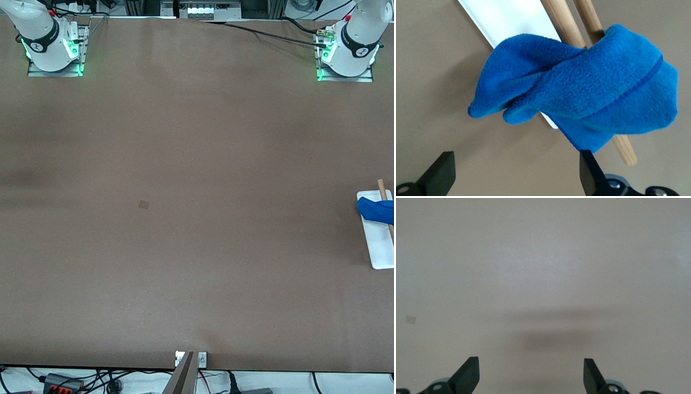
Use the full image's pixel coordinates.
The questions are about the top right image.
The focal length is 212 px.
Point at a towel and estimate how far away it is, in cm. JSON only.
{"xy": [590, 89], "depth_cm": 13.7}
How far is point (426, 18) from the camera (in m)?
0.23
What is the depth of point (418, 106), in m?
0.24
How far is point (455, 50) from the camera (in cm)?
24.5
